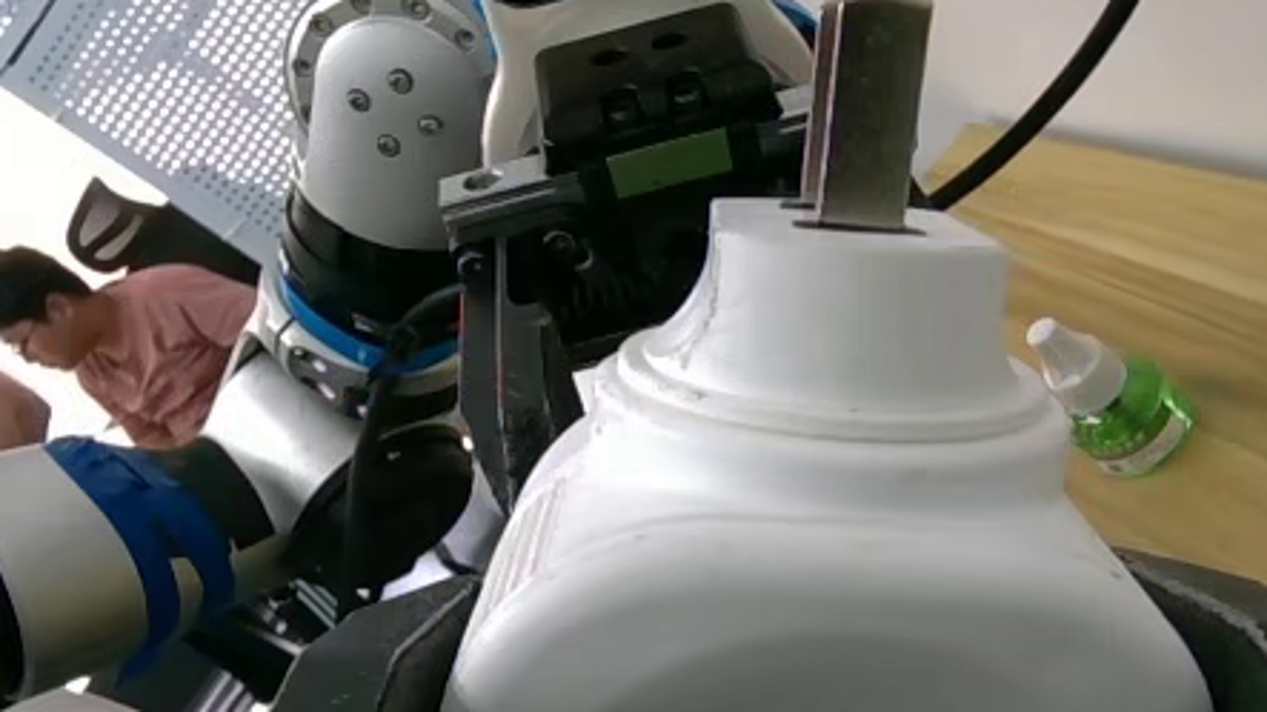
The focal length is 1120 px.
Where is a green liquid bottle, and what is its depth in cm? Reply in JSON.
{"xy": [1134, 418], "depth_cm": 43.4}
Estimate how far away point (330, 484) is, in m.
0.321
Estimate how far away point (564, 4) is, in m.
0.167
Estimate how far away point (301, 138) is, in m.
0.267
